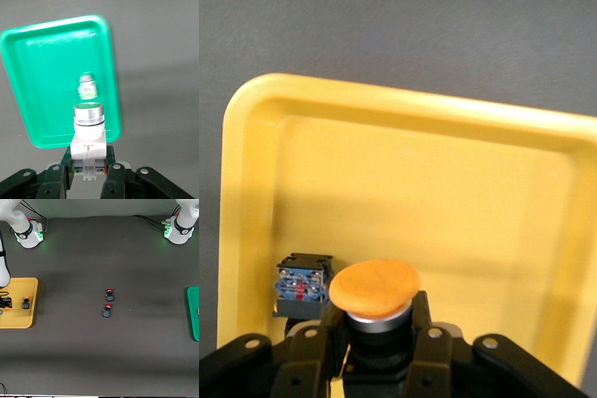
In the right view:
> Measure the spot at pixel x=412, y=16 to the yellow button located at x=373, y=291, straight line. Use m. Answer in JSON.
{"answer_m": 0.189}
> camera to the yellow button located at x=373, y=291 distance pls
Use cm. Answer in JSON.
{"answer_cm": 13.2}
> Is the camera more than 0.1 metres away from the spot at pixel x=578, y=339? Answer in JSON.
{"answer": true}
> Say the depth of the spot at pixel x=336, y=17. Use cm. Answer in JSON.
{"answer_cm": 22.3}
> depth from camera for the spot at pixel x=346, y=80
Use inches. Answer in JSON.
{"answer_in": 9.1}
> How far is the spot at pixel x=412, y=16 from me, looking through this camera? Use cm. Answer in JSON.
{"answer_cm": 22.1}
